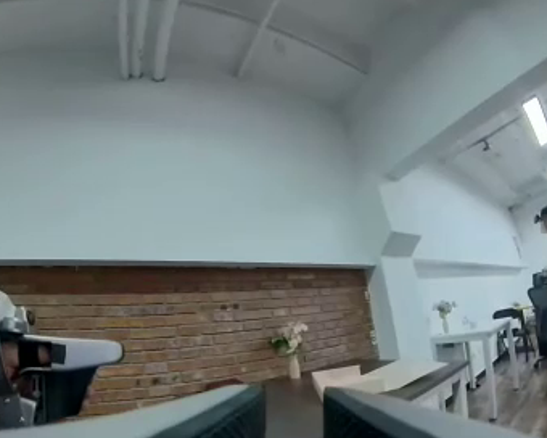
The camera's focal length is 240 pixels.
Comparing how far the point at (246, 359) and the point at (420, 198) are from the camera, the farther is the point at (420, 198).
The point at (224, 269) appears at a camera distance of 1.40 meters.
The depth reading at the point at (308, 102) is 2.30 meters.
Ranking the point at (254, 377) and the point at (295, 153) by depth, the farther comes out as the point at (295, 153).
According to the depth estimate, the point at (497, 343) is 2.42 meters from the camera.
